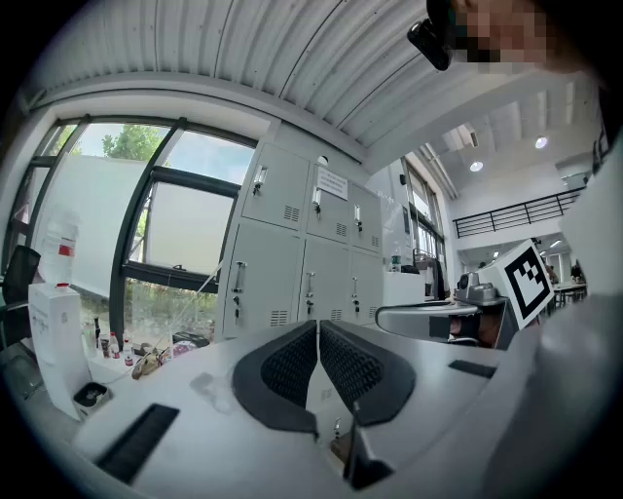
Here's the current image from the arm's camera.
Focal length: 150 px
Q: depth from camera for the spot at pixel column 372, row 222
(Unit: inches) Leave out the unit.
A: 37.0
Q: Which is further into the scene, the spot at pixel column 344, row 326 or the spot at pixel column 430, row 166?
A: spot at pixel column 430, row 166
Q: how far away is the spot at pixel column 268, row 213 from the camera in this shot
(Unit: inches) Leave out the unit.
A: 23.3
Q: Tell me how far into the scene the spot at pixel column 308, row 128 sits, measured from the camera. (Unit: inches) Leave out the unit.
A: 51.9
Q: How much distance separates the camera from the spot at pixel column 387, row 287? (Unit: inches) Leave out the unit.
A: 35.7
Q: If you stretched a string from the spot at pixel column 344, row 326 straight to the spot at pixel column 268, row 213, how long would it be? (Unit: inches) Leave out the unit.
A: 22.8
